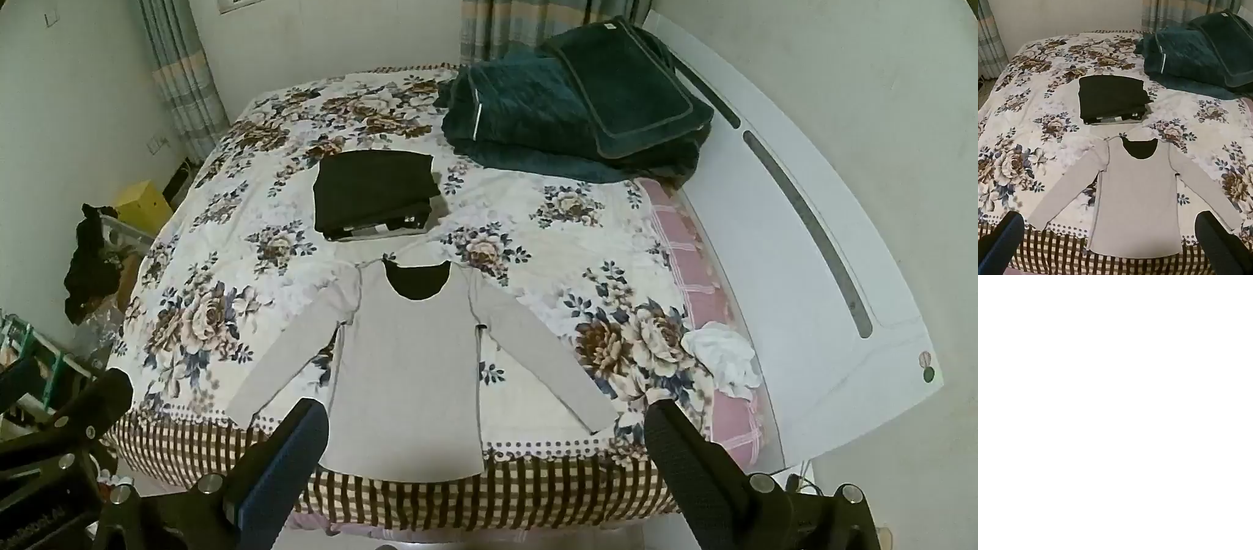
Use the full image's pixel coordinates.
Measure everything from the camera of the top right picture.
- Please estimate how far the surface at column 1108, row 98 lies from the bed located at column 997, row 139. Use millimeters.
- 595mm.
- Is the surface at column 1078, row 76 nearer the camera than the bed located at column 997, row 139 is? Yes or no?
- No.
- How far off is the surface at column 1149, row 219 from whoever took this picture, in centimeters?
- 67.8cm.
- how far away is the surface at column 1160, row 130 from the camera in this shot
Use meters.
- 0.952m.
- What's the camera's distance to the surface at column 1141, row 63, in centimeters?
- 127.8cm.
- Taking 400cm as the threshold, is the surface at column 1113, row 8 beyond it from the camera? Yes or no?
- No.
